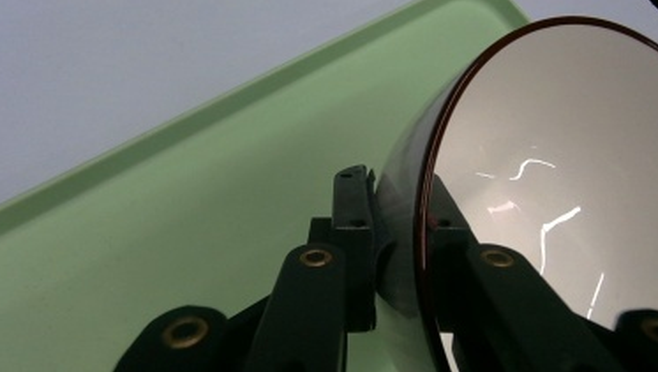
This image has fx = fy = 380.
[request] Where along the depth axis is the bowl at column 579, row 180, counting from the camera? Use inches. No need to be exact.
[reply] Depth: 6 in.
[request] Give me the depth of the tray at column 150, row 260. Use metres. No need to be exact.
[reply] Approximately 0.18 m.
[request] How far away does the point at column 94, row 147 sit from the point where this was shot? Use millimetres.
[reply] About 188 mm from the camera.
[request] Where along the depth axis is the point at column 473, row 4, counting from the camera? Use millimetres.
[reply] Maybe 271 mm.
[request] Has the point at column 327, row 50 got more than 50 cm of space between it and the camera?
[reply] nope
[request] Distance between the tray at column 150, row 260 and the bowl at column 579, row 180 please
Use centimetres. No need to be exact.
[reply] About 19 cm.
